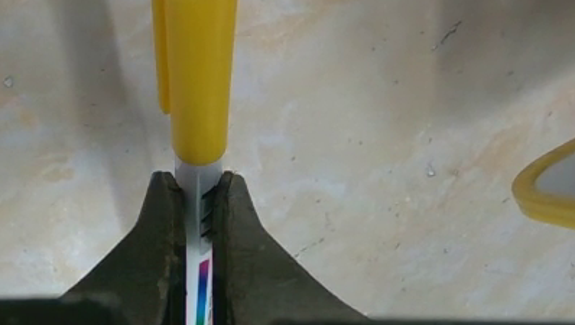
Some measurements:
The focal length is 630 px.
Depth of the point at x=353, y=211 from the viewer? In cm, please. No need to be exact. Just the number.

21

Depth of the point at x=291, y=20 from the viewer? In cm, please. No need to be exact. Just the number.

16

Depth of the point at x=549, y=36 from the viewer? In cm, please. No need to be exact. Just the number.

20

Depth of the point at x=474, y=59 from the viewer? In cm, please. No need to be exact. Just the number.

19

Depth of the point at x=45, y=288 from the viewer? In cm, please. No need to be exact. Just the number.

17

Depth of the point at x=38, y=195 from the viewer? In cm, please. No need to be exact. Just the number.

15

